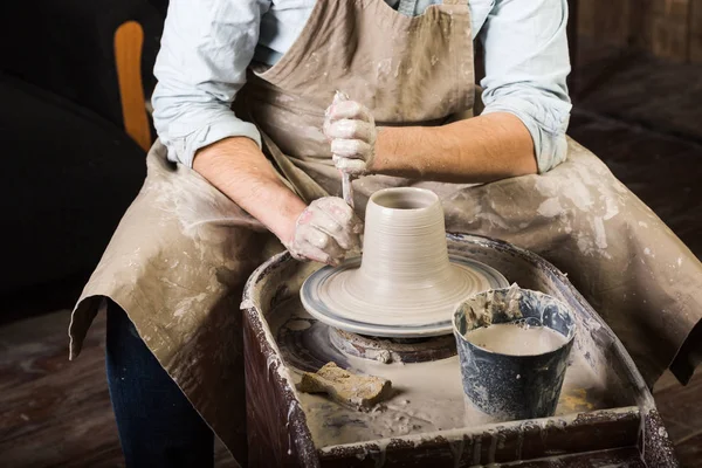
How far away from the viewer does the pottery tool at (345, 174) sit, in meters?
1.90 meters
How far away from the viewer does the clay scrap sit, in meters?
1.73 meters
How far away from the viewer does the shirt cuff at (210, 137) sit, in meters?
2.08 meters
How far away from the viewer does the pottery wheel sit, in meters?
1.84 meters
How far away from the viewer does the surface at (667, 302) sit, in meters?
1.99 meters
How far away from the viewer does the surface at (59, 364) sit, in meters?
2.72 meters
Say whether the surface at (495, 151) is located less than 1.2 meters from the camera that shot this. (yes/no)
No
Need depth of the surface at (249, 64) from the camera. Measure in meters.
2.18 meters
